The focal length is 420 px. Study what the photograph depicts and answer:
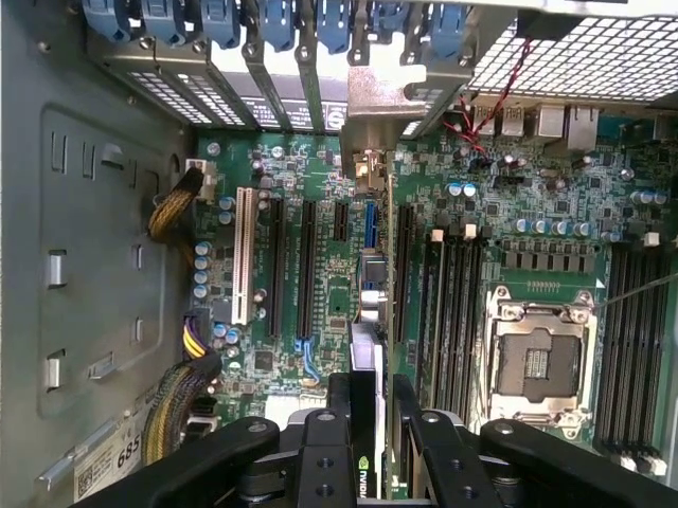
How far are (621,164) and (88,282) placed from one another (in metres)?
0.31

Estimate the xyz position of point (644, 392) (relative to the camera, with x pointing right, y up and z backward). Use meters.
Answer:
(0.204, -0.089, -0.277)

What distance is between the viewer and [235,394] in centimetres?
27.9

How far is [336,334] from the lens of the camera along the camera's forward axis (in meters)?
0.28

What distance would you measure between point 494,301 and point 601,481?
0.20 metres

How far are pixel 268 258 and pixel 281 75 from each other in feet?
0.41

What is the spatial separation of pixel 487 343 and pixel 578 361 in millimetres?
62

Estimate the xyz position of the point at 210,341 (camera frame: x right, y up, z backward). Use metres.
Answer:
(-0.084, -0.054, -0.271)

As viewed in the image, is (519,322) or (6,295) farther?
(519,322)

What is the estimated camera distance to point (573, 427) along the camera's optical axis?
0.28 m

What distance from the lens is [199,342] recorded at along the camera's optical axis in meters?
0.24

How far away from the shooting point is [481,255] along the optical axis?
267 millimetres

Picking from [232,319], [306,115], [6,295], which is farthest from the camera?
[232,319]

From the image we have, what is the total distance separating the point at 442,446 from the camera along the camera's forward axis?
9.7 cm

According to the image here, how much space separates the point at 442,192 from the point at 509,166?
44mm

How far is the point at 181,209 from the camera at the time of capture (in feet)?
0.67

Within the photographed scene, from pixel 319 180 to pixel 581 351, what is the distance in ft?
0.67

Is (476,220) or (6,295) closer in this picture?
(6,295)

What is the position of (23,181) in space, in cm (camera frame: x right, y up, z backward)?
(-10.3, 2.5, -13.5)

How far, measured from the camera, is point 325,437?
0.10 metres

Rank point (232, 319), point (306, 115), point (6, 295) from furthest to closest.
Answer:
point (232, 319) > point (306, 115) > point (6, 295)

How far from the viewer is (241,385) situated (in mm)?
278

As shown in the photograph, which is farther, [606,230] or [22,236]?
[606,230]
